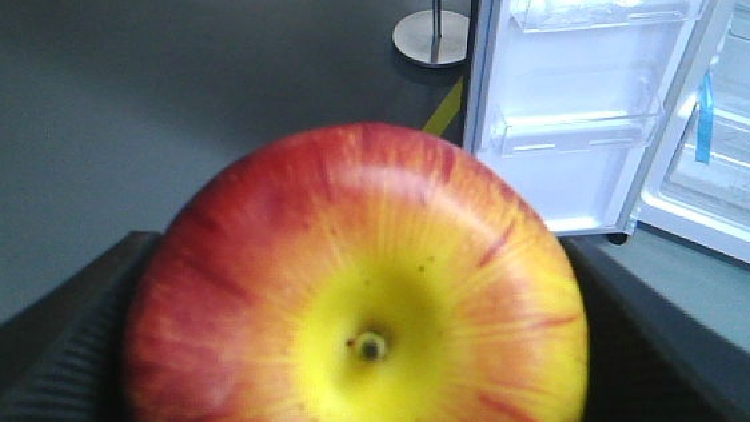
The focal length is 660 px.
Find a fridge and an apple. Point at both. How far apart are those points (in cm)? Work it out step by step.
Fridge: pixel (627, 95), depth: about 115.0 cm
Apple: pixel (355, 295), depth: about 9.4 cm
Difference in the image plane: about 47.1 cm
Depth difference = 115.0 - 9.4 = 105.6 cm
Distance = sqrt(difference in the image plane^2 + depth difference^2) = sqrt(47.1^2 + 105.6^2) = 115.6 cm
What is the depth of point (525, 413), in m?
0.088
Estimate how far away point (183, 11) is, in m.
2.234
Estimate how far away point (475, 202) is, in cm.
9.8
